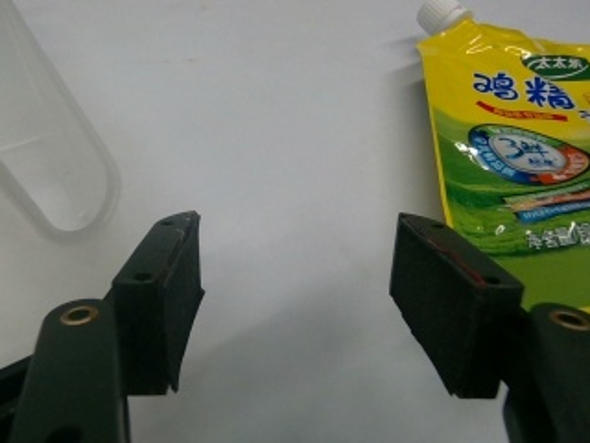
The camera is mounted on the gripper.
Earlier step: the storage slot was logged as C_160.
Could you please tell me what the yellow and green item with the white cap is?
It is a plastic pouch with Chinese writing on it.

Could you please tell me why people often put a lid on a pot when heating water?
A lid keeps heat and steam in, so the water boils sooner.

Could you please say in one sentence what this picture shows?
Two black gripper fingers are held open over a pale surface, with a printed packet on the right and a see-through plastic item at the upper left.

What is the distance between the camera and point (472, 401)?
11.3cm

Order point (310, 58) and the pouch at (541, 157) by distance to the camera: which is closest?
the pouch at (541, 157)

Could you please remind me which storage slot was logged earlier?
Slot C_160

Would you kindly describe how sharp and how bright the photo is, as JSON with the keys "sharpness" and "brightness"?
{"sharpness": "slightly soft", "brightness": "moderate, a little dim"}

